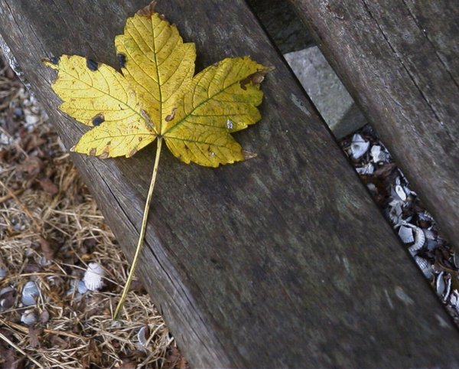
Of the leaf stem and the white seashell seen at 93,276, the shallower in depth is the leaf stem.
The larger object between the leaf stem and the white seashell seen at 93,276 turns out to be the leaf stem.
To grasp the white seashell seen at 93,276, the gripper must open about 1.6 cm.
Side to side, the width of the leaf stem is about 0.2 cm.
